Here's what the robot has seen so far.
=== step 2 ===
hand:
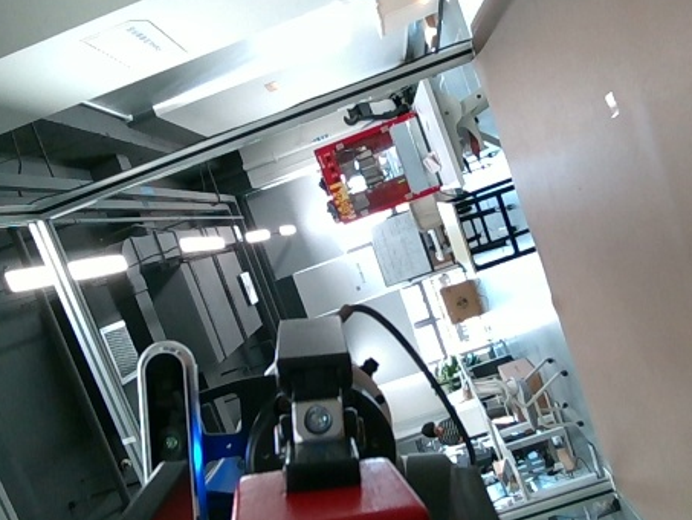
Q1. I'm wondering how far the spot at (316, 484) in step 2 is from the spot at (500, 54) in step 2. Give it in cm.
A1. About 125.3 centimetres

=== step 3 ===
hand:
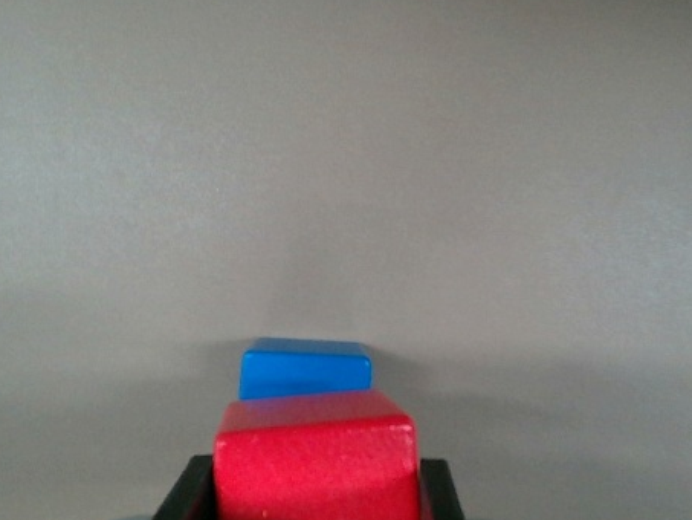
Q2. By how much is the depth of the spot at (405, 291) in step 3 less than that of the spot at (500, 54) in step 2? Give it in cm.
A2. 97.6 centimetres

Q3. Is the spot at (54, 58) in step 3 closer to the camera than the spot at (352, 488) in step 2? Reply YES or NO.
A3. NO

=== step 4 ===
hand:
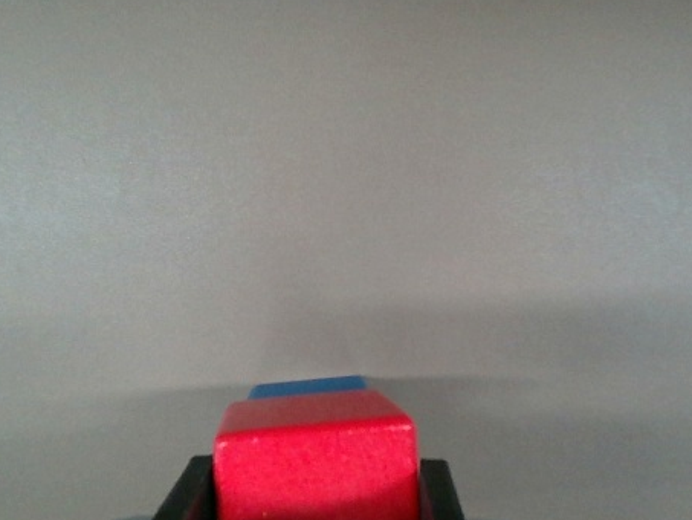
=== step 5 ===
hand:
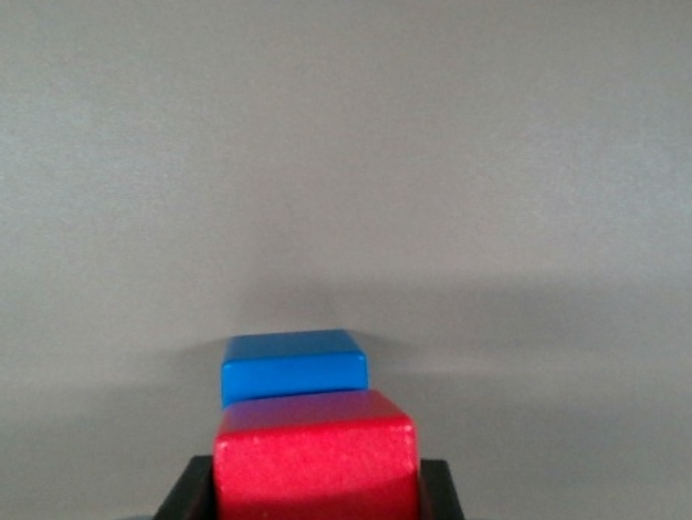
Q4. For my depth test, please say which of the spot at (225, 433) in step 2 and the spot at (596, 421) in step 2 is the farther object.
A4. The spot at (596, 421) in step 2

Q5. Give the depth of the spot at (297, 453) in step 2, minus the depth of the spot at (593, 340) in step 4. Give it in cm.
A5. -11.5 centimetres

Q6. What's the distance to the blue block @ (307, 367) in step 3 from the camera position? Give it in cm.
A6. About 21.6 centimetres

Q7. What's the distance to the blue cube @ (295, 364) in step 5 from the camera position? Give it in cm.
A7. About 19.5 centimetres

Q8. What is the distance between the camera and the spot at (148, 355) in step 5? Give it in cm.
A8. About 24.1 centimetres

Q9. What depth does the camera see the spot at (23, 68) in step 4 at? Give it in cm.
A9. About 25.3 centimetres

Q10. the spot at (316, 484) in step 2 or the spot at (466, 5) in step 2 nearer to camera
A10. The spot at (316, 484) in step 2

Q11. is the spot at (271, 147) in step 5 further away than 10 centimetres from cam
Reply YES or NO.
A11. YES

